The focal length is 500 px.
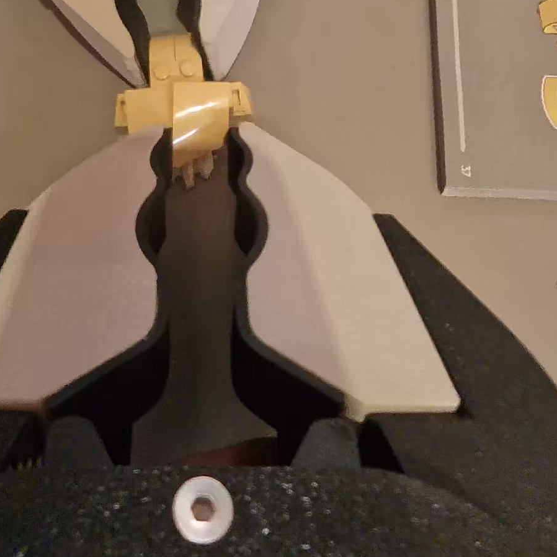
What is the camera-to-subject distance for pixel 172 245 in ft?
0.507

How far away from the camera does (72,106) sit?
15.0 centimetres

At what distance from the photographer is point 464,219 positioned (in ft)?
0.533

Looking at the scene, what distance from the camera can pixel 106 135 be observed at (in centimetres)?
15.2

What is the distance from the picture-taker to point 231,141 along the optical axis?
115 mm
